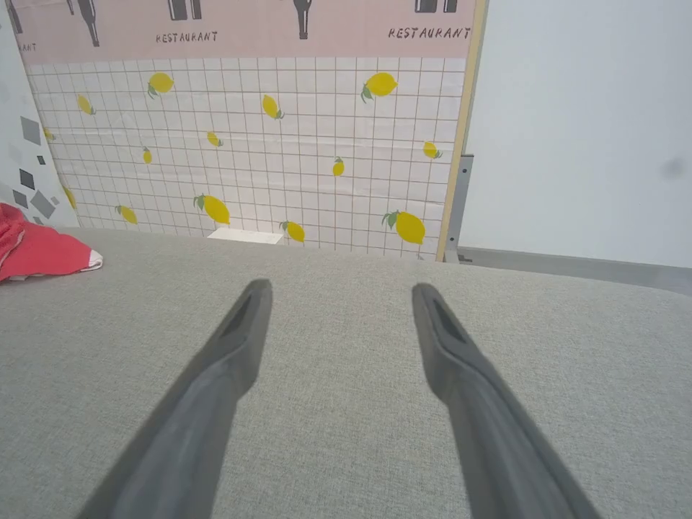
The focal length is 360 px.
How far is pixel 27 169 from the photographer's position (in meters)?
1.152

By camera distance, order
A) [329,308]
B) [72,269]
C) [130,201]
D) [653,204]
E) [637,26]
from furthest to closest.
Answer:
[130,201] → [653,204] → [637,26] → [72,269] → [329,308]

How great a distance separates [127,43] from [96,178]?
44.8 centimetres

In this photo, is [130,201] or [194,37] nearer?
[194,37]

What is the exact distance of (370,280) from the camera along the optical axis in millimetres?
426

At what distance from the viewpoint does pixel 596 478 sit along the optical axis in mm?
226

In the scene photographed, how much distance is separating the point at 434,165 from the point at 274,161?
1.372 feet

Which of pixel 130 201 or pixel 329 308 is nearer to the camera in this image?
pixel 329 308

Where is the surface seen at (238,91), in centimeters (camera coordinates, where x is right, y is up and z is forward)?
(-27.5, 42.9, 89.3)

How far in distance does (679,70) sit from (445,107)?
540mm

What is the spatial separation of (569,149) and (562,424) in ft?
2.918

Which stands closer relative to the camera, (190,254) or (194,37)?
(190,254)

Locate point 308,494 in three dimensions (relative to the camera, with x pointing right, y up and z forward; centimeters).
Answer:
(-2.3, -14.3, 21.6)

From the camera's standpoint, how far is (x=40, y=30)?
909 mm

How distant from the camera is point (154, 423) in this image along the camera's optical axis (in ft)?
0.199

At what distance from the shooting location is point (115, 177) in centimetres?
109.5

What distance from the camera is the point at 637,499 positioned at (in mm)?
215

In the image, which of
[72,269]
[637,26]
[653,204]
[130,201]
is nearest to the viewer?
[72,269]

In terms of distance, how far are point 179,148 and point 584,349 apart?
104.7 centimetres

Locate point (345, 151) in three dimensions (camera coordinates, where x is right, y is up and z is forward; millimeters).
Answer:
(-1, 276, 912)

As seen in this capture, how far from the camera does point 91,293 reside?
38.5 cm

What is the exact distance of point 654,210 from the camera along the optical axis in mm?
963

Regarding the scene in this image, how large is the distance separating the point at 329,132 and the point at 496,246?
0.606 meters
